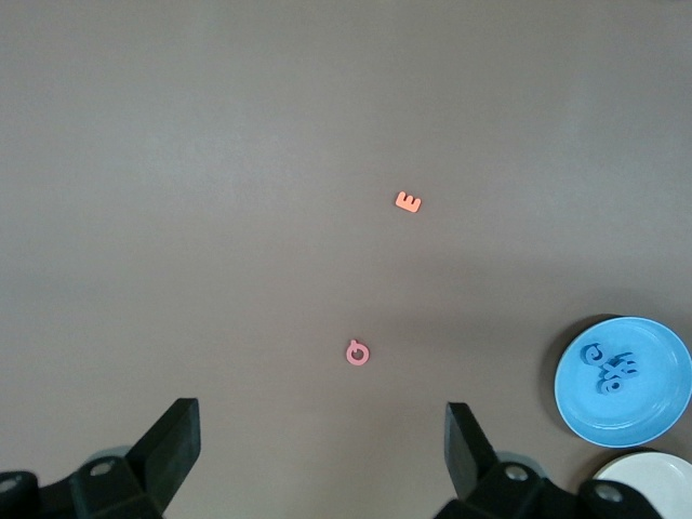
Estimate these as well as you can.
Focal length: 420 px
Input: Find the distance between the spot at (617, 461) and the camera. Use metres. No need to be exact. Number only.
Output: 0.63
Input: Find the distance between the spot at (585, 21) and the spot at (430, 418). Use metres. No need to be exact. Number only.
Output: 0.60
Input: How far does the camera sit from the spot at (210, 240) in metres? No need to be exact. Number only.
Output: 0.60
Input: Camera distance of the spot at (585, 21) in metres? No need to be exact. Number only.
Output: 0.56
